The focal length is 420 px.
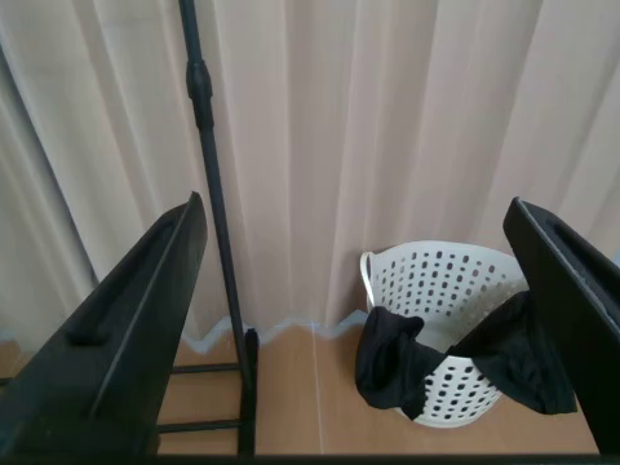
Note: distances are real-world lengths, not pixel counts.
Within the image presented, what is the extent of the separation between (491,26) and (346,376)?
90.4 centimetres

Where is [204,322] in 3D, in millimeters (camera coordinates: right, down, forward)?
(-298, 257, 1218)

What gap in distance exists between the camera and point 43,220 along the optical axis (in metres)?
0.945

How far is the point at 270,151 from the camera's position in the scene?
0.936m

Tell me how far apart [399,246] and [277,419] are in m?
0.538

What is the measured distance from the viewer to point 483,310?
45.02 inches

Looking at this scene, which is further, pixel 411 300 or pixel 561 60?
pixel 411 300

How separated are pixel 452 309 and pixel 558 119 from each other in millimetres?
588

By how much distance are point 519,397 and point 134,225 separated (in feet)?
2.988

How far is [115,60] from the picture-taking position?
74.1cm

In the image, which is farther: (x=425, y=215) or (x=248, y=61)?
(x=425, y=215)

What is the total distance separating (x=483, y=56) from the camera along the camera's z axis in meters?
0.788

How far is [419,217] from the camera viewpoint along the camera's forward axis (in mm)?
1047

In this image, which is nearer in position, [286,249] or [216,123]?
[216,123]

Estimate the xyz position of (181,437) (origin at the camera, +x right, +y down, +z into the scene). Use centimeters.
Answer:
(-30.9, 49.7, 103.0)

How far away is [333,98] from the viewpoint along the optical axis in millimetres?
832

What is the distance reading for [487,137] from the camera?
90.2cm

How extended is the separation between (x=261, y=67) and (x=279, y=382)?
79.6 cm

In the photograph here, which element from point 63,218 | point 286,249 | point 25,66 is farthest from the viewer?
point 286,249

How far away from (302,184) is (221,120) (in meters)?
0.249

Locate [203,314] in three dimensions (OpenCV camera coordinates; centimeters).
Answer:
(-29.6, 23.1, 119.7)

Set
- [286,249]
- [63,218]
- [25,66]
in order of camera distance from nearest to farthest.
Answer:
[25,66], [63,218], [286,249]

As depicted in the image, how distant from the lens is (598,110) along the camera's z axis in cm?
85.5
